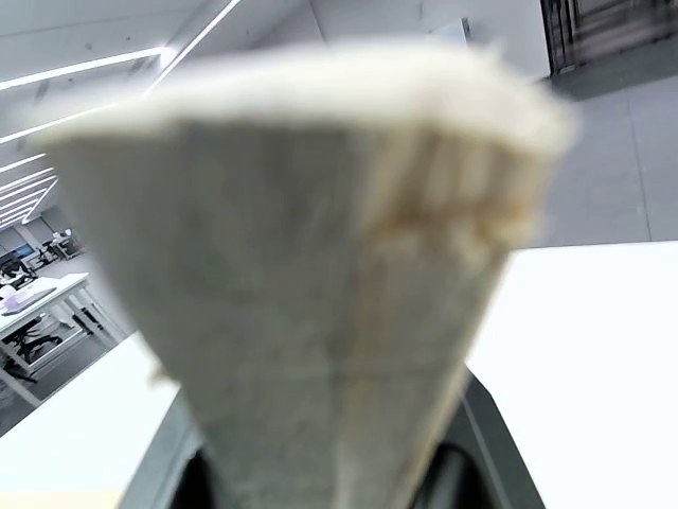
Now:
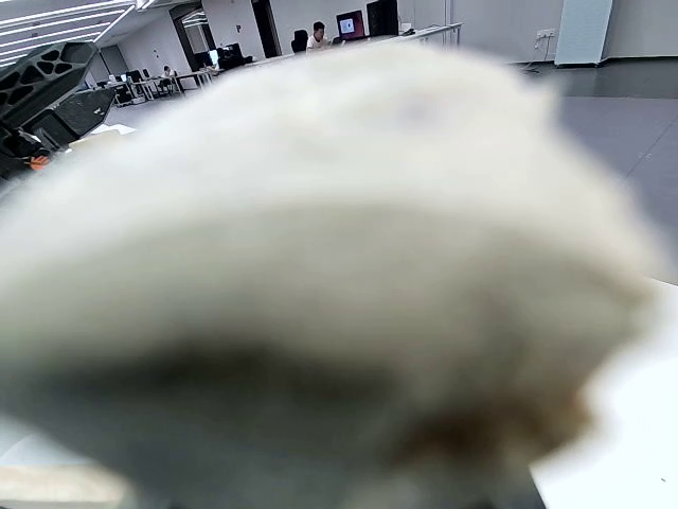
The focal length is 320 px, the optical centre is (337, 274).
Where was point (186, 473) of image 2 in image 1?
out of view
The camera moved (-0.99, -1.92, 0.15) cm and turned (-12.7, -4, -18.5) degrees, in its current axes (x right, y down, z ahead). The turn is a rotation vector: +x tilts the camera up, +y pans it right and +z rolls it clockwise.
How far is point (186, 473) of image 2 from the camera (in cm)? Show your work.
Match in image 1: out of view, so can't triangulate
Depth by eye: about 6.2 cm
